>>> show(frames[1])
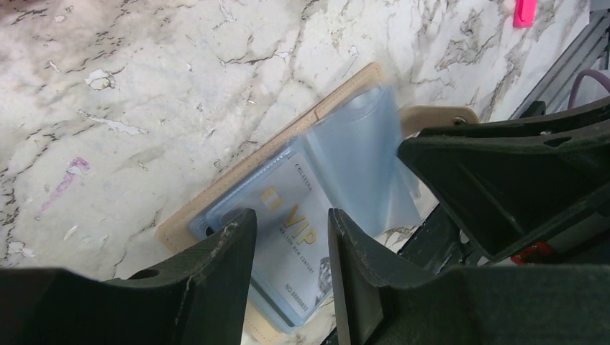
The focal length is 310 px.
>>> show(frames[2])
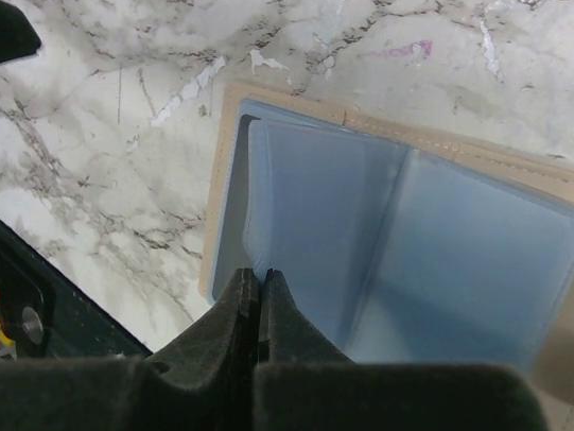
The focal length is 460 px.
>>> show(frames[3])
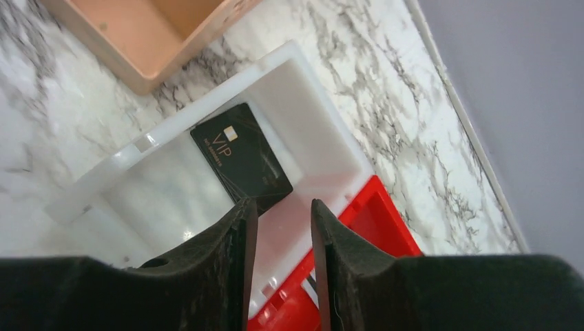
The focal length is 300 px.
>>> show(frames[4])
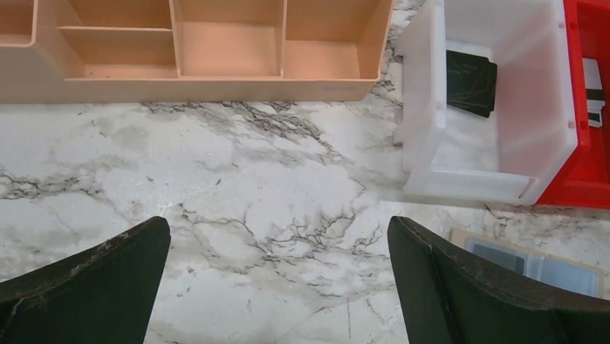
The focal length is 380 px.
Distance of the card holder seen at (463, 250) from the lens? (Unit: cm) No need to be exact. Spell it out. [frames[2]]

Fourteen centimetres

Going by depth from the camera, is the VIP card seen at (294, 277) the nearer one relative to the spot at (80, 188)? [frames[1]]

No

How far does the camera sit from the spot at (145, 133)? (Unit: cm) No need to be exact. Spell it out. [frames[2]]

Twenty-four centimetres

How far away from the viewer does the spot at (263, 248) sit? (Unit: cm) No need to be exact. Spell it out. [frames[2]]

Fourteen centimetres

